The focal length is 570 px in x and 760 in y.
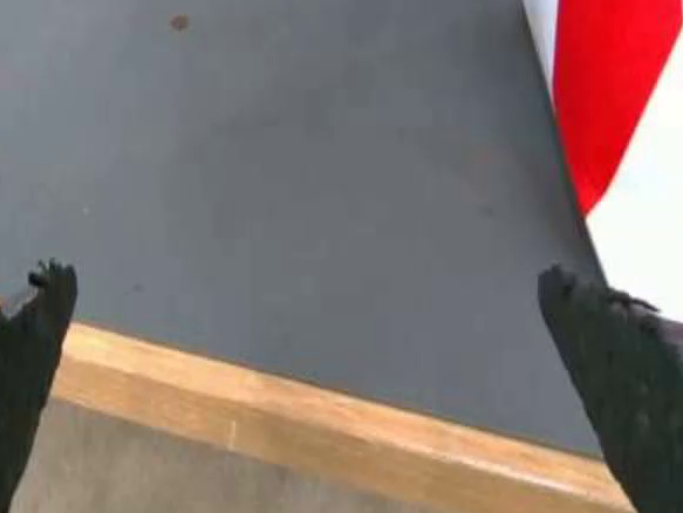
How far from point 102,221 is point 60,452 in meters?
0.954

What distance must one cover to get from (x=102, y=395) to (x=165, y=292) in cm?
4.5

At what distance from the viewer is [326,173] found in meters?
0.316

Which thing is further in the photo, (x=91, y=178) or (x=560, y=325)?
(x=91, y=178)

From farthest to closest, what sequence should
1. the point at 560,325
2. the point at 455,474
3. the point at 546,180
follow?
the point at 546,180 → the point at 455,474 → the point at 560,325

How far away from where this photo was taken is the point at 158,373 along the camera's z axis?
0.216m

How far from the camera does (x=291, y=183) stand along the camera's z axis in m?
0.308

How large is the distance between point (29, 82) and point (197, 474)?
0.834m

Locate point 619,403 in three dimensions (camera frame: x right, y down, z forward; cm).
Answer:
(5.1, 2.1, 11.3)

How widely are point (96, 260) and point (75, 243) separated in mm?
17

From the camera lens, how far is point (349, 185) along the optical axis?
1.022 ft

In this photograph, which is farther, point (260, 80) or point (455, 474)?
point (260, 80)

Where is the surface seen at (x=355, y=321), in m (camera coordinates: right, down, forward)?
(0.005, 0.021, 0.249)

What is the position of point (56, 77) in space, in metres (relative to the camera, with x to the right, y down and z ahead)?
(-0.185, -0.087, 0.355)

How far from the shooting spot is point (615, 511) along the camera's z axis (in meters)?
0.199

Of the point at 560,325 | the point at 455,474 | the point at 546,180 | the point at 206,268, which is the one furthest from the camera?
the point at 546,180

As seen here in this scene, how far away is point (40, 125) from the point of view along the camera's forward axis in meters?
0.320

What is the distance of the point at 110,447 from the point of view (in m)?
1.085

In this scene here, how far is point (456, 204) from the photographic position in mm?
307

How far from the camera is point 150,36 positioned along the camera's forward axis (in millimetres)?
398

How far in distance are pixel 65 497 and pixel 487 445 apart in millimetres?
1028

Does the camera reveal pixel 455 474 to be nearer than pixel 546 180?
Yes

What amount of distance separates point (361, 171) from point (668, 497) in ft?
0.762
